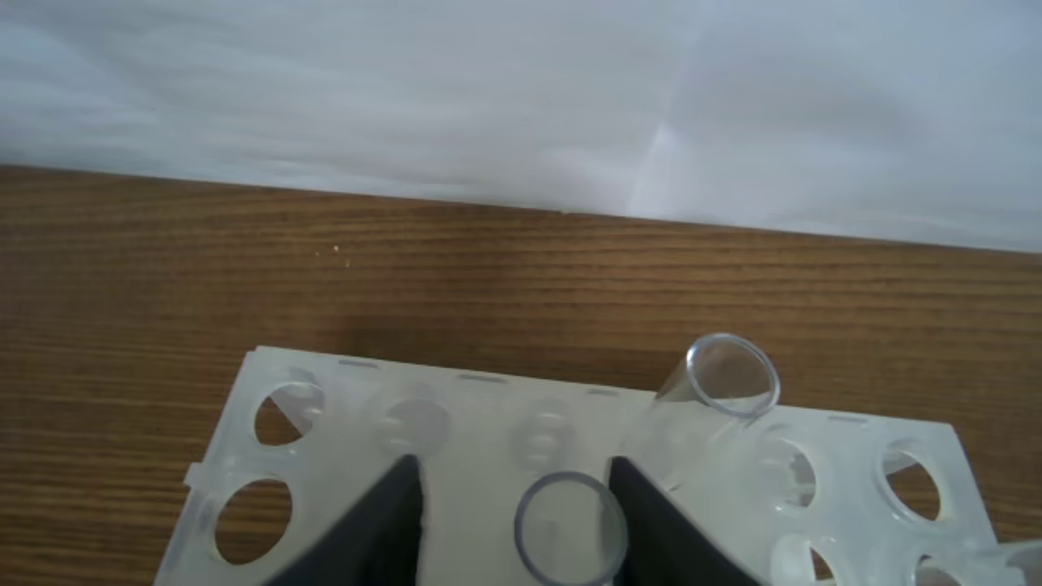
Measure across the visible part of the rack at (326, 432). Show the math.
True size ~ 18.4 cm
Opposite edges: (191, 466), (969, 466)
Size in pixels = 969 - 191 = 778 px
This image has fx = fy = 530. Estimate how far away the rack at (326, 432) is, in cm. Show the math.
Distance = focal length * true size / size in pixels = 530 * 18.4 / 778 = 12.5 cm
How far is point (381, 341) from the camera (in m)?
0.241
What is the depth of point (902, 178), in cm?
26.0
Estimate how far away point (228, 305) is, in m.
0.247
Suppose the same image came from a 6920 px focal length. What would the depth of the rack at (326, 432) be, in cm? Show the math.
Distance = focal length * true size / size in pixels = 6920 * 18.4 / 778 = 163.7 cm
